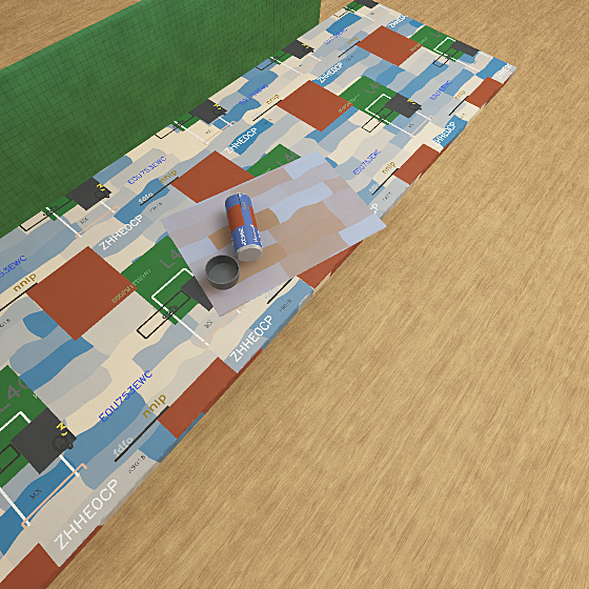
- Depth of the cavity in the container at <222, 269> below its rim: 2.4 cm
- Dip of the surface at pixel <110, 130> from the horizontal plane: 90 deg
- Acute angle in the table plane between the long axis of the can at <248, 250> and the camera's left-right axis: 76 deg
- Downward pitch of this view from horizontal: 62 deg
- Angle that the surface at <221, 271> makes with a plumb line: 90 deg
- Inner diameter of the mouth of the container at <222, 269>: 6.0 cm
